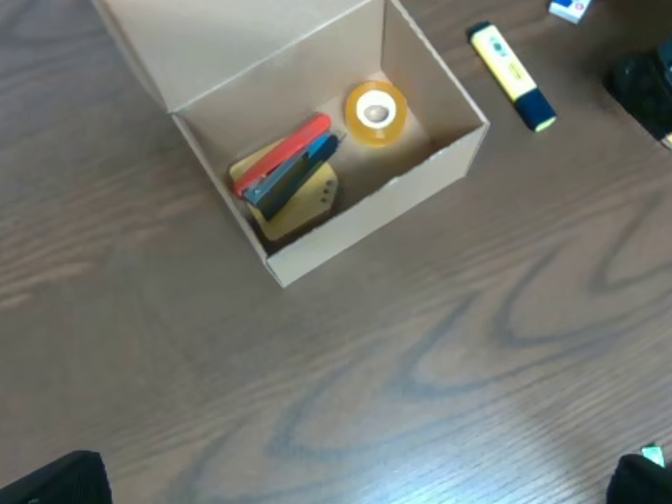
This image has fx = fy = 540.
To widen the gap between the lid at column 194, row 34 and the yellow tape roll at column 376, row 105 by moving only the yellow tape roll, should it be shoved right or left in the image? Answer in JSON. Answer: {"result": "right"}
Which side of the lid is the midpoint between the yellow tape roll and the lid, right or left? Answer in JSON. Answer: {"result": "right"}
